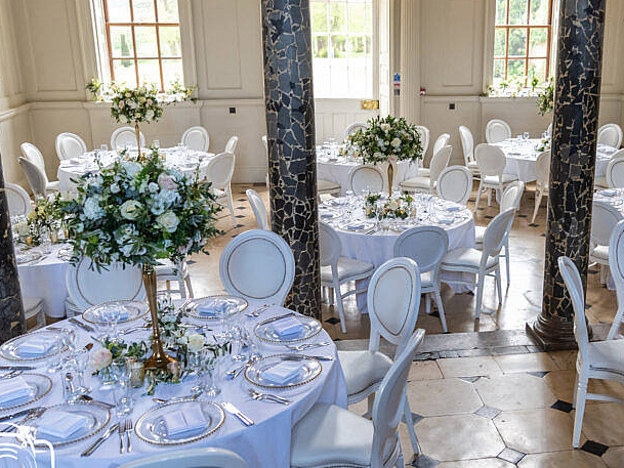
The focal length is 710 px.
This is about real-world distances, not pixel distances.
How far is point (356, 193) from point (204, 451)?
4933 mm

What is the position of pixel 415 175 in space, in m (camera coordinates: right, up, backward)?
(1.29, 0.72, -8.79)

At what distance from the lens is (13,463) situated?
2.76m

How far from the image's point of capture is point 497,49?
10.7 meters

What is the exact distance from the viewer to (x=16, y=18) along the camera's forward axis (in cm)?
985

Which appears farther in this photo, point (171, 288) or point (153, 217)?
point (171, 288)

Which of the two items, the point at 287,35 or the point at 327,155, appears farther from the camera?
the point at 327,155

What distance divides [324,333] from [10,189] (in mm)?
3939

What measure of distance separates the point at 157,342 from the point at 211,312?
65 cm

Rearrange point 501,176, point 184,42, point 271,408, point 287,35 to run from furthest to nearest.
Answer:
point 184,42 > point 501,176 > point 287,35 > point 271,408

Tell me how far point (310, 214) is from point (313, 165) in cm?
33

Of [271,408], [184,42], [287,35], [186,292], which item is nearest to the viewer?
[271,408]

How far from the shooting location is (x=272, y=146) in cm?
474

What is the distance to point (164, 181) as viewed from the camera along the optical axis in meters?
2.96

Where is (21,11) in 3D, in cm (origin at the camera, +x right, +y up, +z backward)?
(-379, 291, -984)

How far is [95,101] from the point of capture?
10.2m

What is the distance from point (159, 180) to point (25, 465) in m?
1.19

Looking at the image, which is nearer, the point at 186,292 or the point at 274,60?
the point at 274,60

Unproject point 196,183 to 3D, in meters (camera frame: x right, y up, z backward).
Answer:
(-0.49, 0.21, -3.09)

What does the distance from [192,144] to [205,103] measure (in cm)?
88

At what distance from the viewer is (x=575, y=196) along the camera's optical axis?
480 cm

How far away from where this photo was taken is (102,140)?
34.1 feet

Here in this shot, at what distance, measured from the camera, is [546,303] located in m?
5.11
